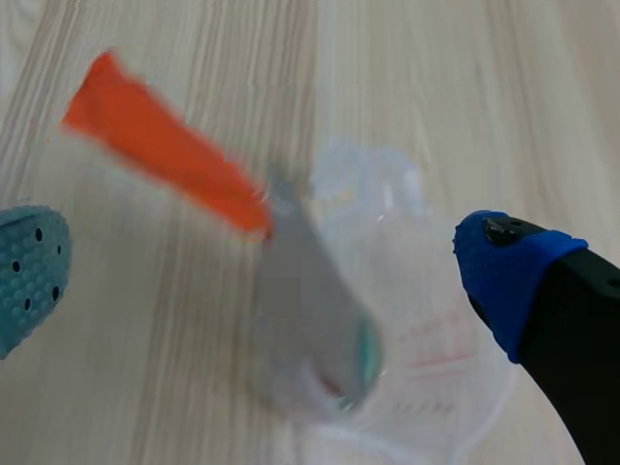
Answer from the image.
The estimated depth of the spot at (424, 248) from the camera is 29 cm.
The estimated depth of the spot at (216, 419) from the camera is 22 cm.
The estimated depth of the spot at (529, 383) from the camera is 28 cm.
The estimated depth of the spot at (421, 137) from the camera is 32 cm.
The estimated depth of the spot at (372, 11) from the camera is 36 cm.
